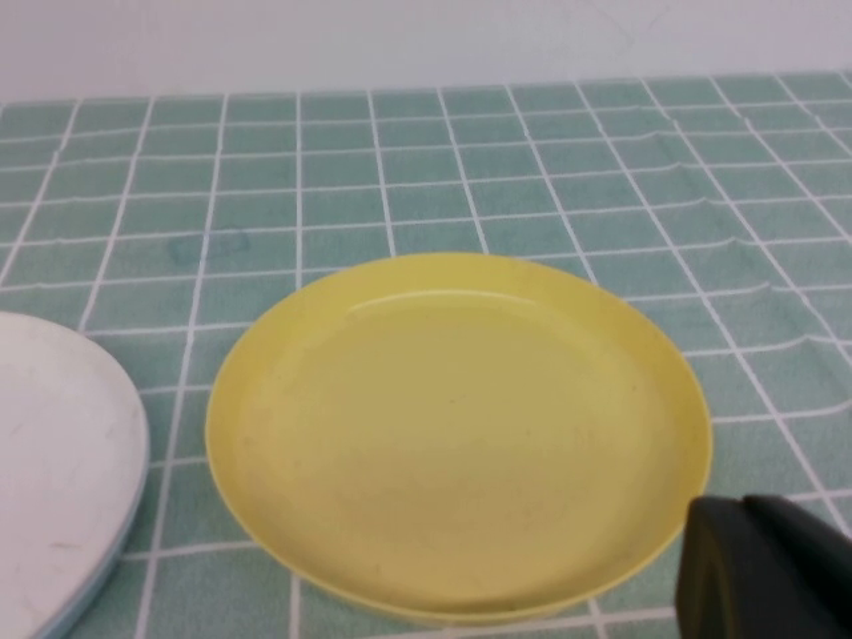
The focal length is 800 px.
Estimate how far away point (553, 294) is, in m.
0.37
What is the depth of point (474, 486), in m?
0.30
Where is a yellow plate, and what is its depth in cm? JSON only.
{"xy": [466, 439], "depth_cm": 31.6}
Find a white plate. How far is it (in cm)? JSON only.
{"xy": [72, 413], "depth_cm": 32.3}
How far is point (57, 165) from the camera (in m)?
0.46
